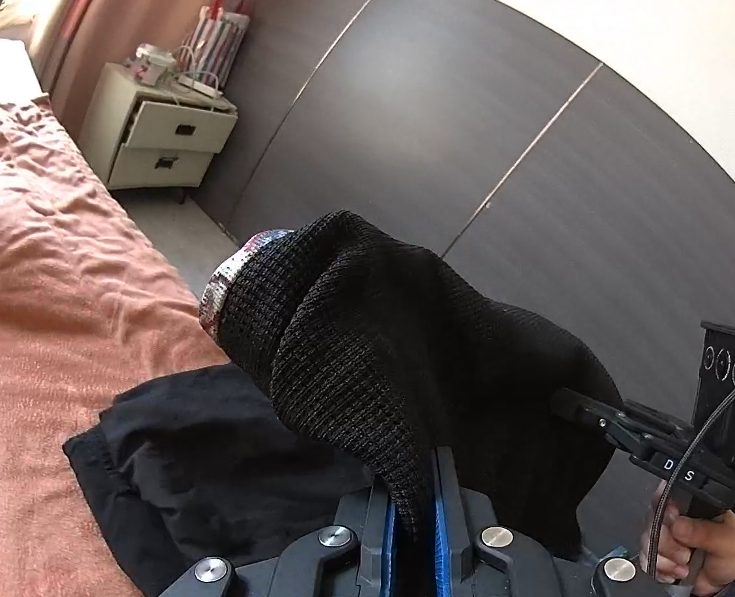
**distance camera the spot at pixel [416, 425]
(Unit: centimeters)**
10.5

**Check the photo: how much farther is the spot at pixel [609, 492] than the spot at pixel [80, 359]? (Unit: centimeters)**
65.6

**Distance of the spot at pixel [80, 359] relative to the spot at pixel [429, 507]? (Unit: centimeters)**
29.8

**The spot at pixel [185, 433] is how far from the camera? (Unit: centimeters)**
19.8

